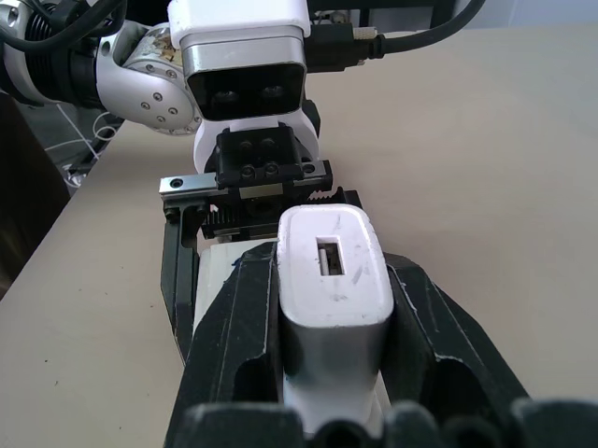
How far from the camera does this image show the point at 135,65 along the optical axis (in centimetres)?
22.6

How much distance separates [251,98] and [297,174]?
3.6 cm

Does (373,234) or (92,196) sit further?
(92,196)

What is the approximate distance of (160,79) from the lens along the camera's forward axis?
8.98 inches

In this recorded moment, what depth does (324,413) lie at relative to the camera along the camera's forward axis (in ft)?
0.286

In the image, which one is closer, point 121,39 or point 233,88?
point 233,88

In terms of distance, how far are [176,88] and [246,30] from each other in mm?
129

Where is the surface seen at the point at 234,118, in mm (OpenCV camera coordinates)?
(-26, -46, 162)

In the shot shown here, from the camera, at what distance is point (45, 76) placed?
0.765 feet

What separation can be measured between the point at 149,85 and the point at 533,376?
25.1 centimetres

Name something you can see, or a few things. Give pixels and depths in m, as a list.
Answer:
- white charger [333,271]: 0.080 m

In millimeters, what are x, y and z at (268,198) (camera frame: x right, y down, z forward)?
(-11, -11, 165)

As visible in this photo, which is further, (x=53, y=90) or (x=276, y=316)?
(x=53, y=90)

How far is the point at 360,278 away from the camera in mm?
75

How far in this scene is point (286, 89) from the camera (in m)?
0.142

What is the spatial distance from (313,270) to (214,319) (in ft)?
0.076

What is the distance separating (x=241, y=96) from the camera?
0.141 meters

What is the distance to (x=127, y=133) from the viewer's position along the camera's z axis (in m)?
0.339
